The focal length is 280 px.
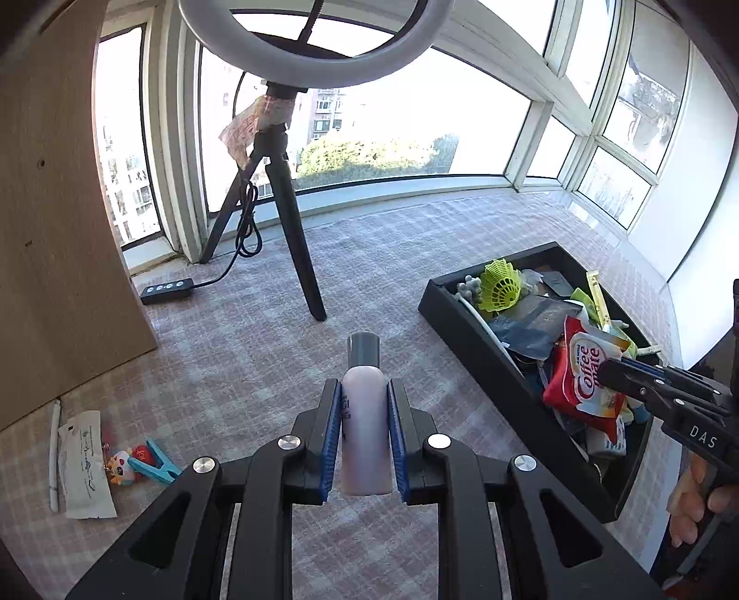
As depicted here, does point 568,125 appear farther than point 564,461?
Yes

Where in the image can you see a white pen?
[53, 457]

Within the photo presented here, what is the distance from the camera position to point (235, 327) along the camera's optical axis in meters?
0.257

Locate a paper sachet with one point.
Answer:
(86, 466)

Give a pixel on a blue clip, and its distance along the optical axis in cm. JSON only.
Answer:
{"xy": [160, 466], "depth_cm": 15.0}

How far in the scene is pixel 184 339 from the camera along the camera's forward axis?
0.771ft

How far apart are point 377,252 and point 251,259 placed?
0.163m

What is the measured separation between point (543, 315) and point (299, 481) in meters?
0.295

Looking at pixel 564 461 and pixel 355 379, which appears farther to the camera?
pixel 564 461

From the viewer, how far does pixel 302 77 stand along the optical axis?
6.31 inches

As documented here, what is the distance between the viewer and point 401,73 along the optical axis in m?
0.340

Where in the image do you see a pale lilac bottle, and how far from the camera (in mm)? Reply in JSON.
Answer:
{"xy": [365, 429], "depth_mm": 108}

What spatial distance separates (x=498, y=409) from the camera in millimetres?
245

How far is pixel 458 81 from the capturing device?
0.404 meters

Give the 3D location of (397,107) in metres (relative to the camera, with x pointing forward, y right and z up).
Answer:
(0.396, 0.054, 0.354)

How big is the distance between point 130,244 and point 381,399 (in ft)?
1.254

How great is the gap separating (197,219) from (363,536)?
357mm

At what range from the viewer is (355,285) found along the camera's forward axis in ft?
1.065

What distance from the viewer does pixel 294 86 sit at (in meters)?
0.167

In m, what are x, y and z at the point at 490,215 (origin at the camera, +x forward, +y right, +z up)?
(0.544, 0.268, 0.207)

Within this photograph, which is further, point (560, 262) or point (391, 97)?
point (560, 262)

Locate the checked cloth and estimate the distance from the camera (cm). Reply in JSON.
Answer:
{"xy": [259, 369], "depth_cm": 23.3}
